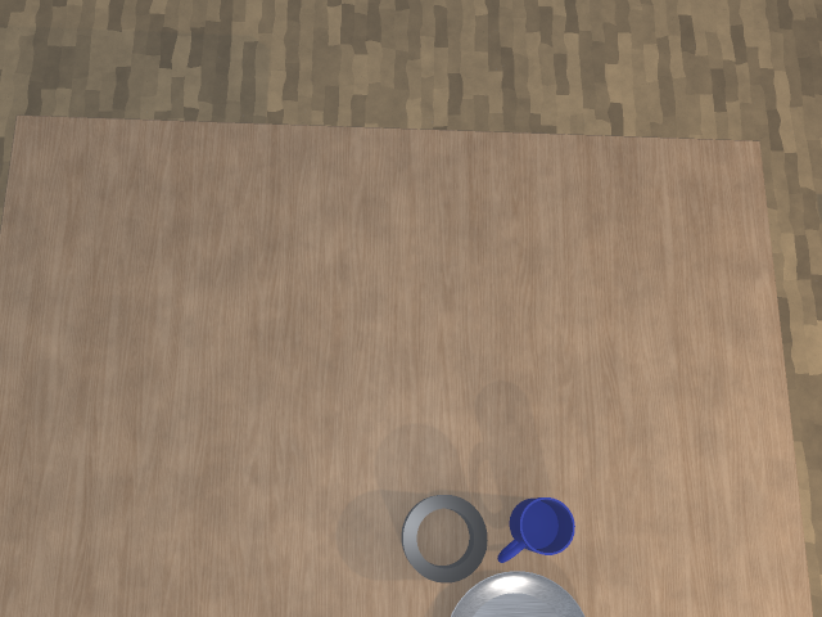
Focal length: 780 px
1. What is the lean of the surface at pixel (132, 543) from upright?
About 90°
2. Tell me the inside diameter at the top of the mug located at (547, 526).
About 6.7 cm
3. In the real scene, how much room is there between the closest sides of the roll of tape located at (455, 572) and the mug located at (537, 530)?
About 1.8 cm
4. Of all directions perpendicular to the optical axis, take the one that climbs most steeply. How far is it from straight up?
About 75°
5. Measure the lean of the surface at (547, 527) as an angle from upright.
About 90°
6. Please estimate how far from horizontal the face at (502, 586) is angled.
About 23°
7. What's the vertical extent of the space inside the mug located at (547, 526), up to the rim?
About 7.4 cm
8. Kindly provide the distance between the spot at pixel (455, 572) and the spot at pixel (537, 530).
About 13.8 cm
